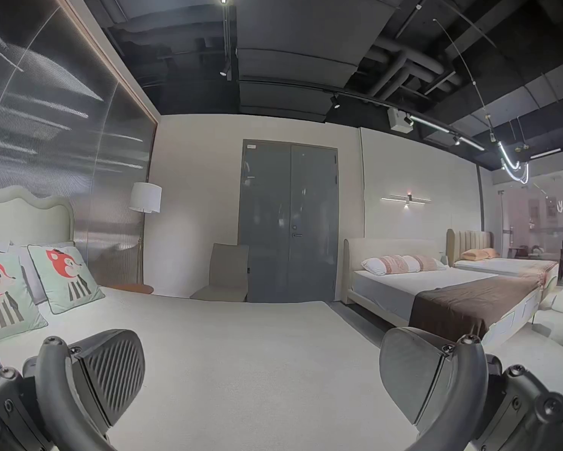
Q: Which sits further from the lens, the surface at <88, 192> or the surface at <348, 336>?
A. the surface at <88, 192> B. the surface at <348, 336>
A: A. the surface at <88, 192>
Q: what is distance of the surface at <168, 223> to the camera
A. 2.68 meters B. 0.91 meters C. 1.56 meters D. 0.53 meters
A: A. 2.68 meters
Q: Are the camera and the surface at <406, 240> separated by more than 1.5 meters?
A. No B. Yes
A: B. Yes
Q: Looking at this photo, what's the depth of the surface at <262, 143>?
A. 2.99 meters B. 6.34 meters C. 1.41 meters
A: A. 2.99 meters
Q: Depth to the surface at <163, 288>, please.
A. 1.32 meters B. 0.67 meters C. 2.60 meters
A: C. 2.60 meters
